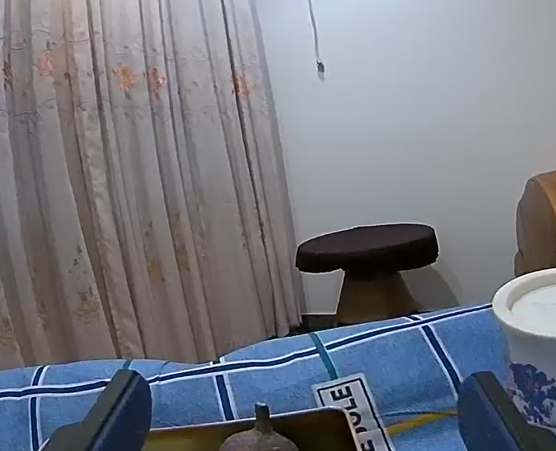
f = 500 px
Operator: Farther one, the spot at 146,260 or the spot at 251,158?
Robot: the spot at 251,158
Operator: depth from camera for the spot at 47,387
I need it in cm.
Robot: 35 cm
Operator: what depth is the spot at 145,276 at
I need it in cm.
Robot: 166 cm
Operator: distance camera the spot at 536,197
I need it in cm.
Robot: 134 cm
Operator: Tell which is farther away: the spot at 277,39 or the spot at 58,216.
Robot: the spot at 277,39
